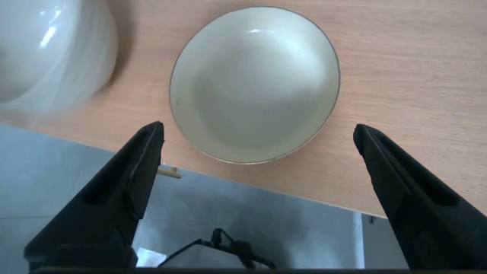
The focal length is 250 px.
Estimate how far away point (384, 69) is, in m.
0.20
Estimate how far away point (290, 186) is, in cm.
19.0
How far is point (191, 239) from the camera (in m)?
0.98
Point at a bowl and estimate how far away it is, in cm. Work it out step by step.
Pixel: (255, 84)
Edge pixels: (170, 85), (338, 85)
Size in pixels = 338 - 170 = 168 px
Actual size ≈ 13.7 cm
Distance = focal length · actual size / size in pixels = 250 · 13.7 / 168 = 20.4 cm
